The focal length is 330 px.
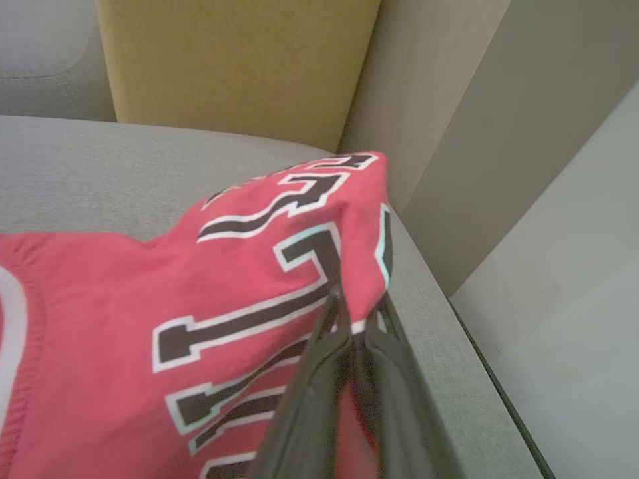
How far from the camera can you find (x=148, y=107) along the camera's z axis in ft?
1.388

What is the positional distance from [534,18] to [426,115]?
0.127m

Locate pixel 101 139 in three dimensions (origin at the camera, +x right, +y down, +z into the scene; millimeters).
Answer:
(-190, -87, 311)

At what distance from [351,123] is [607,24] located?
1.052 feet

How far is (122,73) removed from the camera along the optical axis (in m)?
0.408

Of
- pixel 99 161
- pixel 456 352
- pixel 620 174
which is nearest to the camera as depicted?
pixel 456 352

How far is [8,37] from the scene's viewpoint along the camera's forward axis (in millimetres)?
454

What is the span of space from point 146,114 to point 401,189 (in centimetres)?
32.7

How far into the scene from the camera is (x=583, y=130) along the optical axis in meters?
0.371

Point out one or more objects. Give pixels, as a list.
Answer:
- wall (628, 266)
- red jersey (127, 299)

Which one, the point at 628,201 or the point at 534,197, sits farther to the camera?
the point at 534,197

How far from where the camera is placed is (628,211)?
0.342m

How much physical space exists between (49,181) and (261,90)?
9.96 inches

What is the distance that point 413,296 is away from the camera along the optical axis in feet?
0.883

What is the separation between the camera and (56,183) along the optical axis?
253mm

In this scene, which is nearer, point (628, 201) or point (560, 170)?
point (628, 201)

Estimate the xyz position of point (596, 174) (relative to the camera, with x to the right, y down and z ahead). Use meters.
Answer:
(0.344, -0.083, 0.374)

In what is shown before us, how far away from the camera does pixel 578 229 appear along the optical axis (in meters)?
0.394
